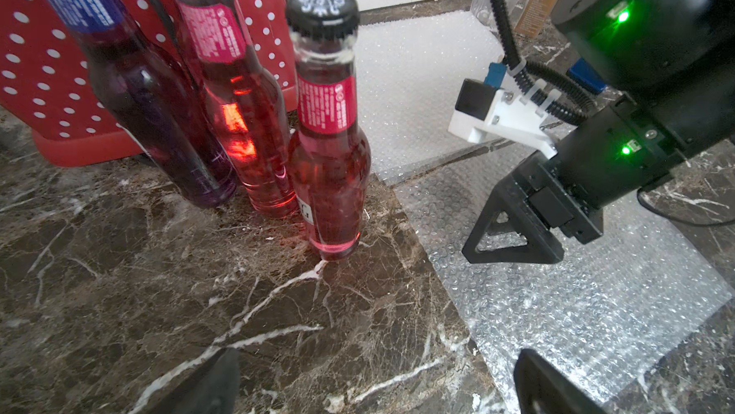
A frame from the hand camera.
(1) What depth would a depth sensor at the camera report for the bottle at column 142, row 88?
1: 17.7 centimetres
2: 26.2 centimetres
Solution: 1: 17.7 centimetres
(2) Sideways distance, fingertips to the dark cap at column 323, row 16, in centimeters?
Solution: 1.9 centimetres left
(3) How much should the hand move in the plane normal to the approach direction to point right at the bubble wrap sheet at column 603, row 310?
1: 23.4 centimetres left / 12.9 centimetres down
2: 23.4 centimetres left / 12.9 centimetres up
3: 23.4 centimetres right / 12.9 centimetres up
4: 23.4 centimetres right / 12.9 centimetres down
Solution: 4: 23.4 centimetres right / 12.9 centimetres down
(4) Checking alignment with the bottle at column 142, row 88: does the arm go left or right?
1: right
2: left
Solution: 2: left
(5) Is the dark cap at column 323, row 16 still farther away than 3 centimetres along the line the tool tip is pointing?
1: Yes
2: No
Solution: 1: Yes
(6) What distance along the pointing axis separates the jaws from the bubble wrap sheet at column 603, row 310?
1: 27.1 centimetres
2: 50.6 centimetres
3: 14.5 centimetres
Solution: 3: 14.5 centimetres
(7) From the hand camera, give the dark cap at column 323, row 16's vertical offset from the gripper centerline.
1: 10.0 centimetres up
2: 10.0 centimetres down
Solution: 1: 10.0 centimetres up
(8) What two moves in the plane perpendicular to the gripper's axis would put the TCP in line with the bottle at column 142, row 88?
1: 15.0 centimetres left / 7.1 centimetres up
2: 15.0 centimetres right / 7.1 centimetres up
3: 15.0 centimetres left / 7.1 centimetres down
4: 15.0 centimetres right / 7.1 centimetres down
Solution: 1: 15.0 centimetres left / 7.1 centimetres up
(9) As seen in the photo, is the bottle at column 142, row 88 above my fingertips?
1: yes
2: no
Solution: 1: yes
